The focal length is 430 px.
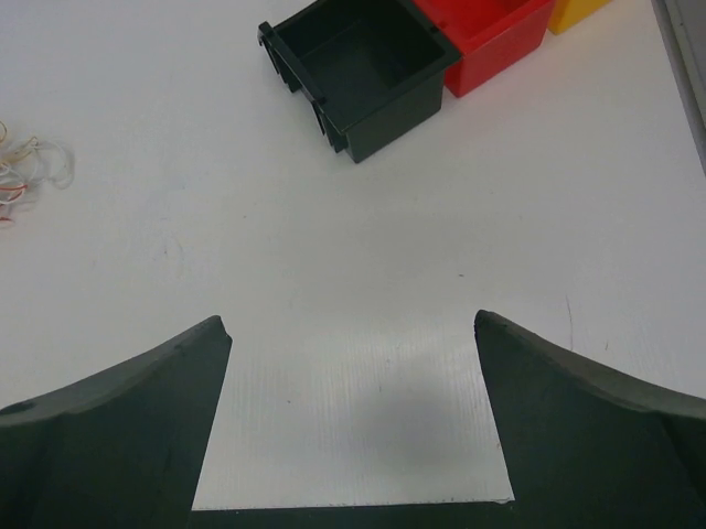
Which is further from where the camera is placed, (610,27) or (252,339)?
(610,27)

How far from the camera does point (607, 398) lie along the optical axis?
7.5 cm

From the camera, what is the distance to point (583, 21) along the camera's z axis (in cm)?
42.6

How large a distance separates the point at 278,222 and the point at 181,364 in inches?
12.23

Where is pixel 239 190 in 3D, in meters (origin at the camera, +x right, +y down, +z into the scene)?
(-0.113, -0.079, 0.425)

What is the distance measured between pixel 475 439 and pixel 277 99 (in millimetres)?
374

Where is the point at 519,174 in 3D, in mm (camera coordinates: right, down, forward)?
(151, -88, 393)

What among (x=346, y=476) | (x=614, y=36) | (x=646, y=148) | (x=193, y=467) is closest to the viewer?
(x=193, y=467)

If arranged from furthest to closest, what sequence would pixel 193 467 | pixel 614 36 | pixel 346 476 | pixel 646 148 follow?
pixel 614 36 > pixel 646 148 > pixel 346 476 > pixel 193 467

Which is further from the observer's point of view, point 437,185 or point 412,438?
point 437,185

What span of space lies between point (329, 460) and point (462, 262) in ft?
0.660

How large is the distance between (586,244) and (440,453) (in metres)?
0.215

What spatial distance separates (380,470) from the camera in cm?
34.4

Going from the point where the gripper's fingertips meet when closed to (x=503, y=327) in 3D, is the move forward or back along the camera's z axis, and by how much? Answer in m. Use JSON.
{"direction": "back", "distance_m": 0.026}

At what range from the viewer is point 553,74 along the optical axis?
41.5 centimetres

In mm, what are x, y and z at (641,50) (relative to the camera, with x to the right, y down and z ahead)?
(276, -212, 409)

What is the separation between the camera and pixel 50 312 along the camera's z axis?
0.415 m

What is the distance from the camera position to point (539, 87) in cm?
41.3

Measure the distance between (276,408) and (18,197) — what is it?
36.1 cm

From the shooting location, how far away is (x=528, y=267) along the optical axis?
1.214ft

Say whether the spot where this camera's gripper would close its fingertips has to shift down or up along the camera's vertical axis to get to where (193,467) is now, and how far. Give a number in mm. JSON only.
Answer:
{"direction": "down", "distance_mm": 36}

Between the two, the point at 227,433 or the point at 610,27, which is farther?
the point at 610,27

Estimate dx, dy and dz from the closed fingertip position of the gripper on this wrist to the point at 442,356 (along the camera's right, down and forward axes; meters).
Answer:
(0.076, 0.055, 0.211)

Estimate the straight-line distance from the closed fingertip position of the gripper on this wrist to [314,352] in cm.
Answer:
23.4

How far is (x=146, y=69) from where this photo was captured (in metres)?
0.478

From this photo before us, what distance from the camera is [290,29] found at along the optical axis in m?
0.426

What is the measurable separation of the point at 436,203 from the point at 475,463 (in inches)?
8.76
